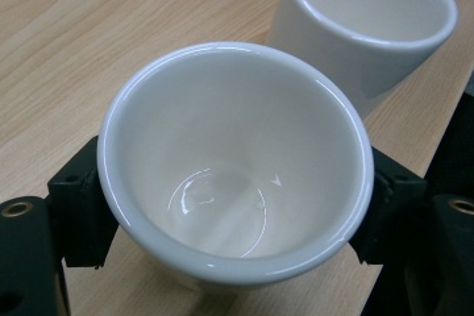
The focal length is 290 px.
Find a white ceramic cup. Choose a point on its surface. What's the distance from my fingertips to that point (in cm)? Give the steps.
Where the fingertips would meet: pixel (218, 145), depth ≈ 10.8 cm
White ceramic cup: pixel (235, 153), depth ≈ 12.3 cm
Ahead = object depth - fingertip depth = 12.3 - 10.8 = 1.5 cm
Right of the fingertips ≈ 0.8 cm
Down from the fingertips ≈ 0.3 cm
Straight-line distance = √(ahead² + right² + down²) = √(1.5² + 0.8² + 0.3²) = 1.7 cm
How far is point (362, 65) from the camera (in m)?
0.101
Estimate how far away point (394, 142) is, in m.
0.162
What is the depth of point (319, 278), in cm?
12.4
